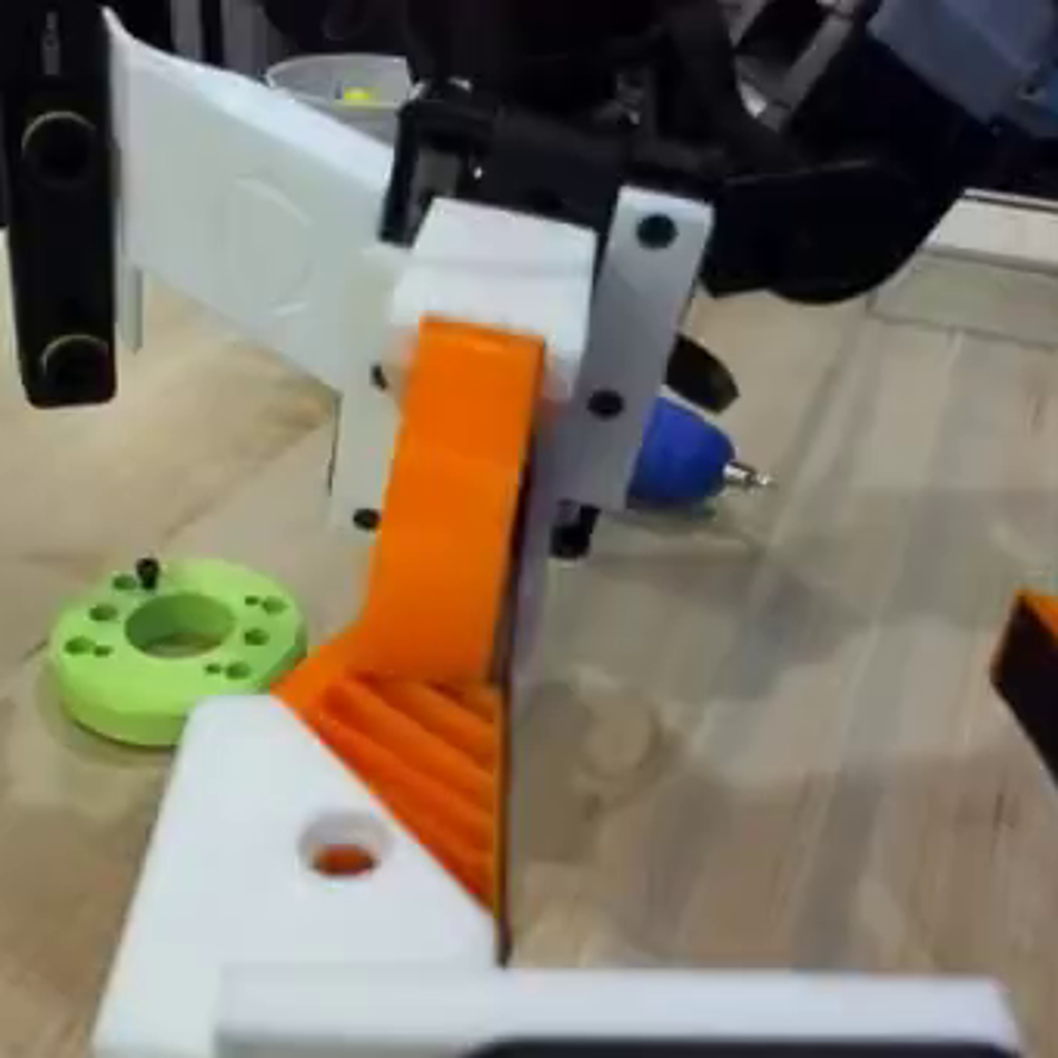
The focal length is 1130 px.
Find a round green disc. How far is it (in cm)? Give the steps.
Position in the image: (187, 640)
Endpoints: (65, 708), (271, 581)
Apparent span = √((271 − 65)² + (708 − 581)²) = 242 px
Actual span ≈ 8.7 cm
Distance = focal length × actual span ÷ apparent span = 1130 × 8.7 ÷ 242 = 40.6 cm
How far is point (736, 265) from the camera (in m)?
0.34
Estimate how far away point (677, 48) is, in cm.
30.4
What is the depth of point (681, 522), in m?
0.52
